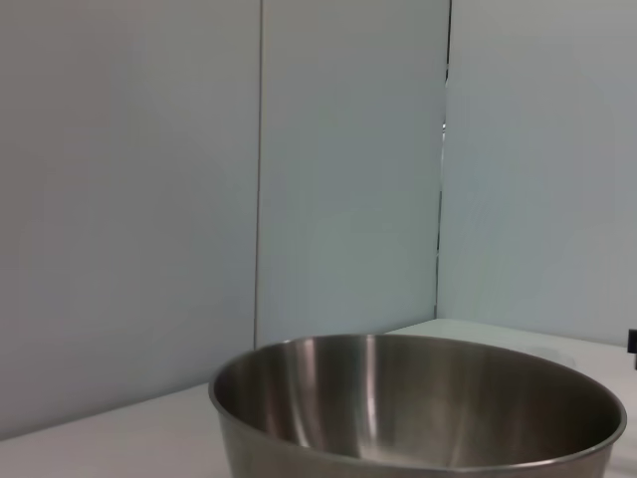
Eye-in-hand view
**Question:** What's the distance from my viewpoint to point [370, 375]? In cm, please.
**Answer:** Approximately 42.0 cm.

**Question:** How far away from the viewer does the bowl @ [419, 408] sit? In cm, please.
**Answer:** Approximately 41.4 cm.

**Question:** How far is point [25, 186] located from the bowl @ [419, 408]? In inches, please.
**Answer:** Approximately 13.1 in.

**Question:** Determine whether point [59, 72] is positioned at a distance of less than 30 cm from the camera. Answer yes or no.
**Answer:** No.

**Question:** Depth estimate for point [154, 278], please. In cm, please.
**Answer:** Approximately 55.8 cm.

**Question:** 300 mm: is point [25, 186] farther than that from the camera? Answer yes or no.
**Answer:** Yes.

